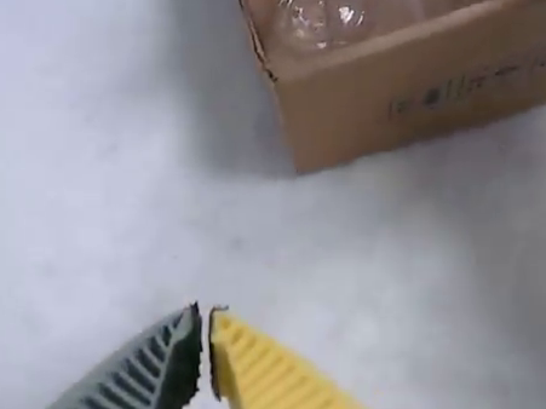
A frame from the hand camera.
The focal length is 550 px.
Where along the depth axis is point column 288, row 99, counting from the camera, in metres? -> about 0.177 m
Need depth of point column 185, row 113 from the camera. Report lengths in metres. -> about 0.252 m
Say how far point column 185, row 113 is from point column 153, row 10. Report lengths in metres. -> about 0.076 m
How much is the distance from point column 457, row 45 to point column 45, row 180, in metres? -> about 0.181 m
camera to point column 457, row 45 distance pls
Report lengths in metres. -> about 0.176 m
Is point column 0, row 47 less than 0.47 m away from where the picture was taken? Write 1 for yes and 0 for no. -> 1
